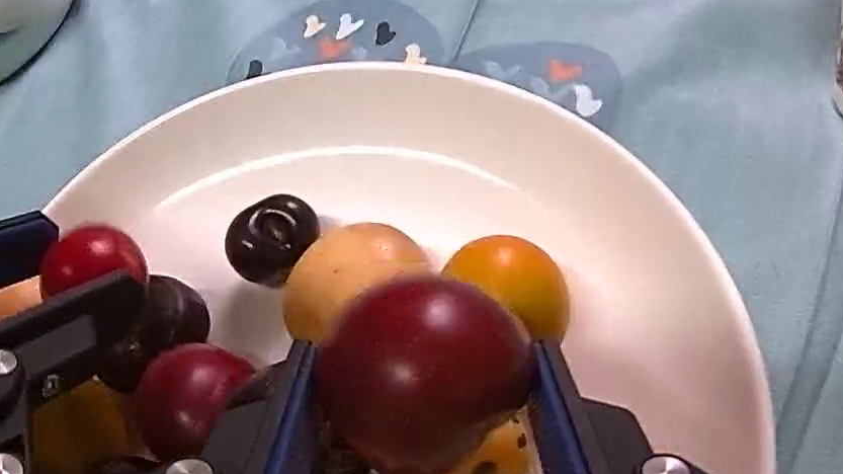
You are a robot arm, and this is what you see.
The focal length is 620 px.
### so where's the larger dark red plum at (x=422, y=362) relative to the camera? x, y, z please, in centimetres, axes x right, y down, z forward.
(-0.1, 2.8, 10.6)

